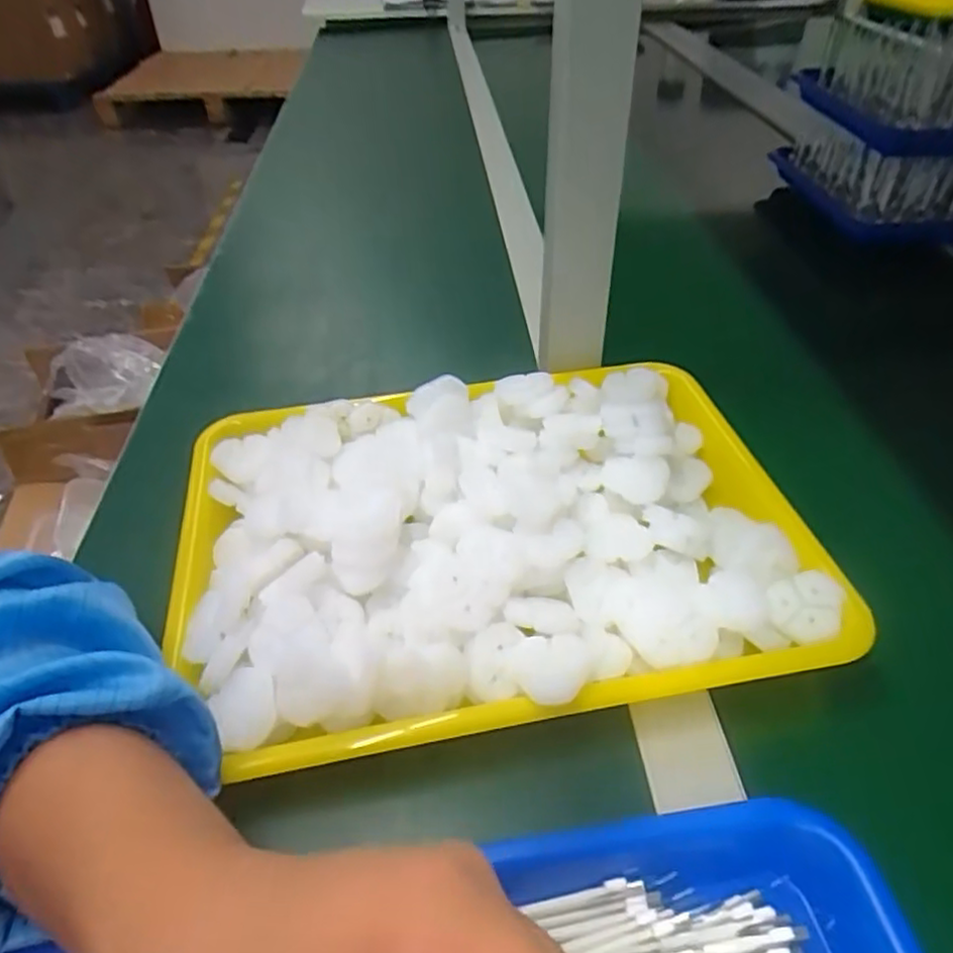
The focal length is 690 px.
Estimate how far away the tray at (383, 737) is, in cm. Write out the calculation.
Endpoints: (163, 653), (810, 528)
Physical span ≈ 35.9 cm
Span in pixels = √((810 - 163)² + (653 - 528)²) = 659 px
Distance = focal length · physical span / span in pixels = 690 · 35.9 / 659 = 37.6 cm
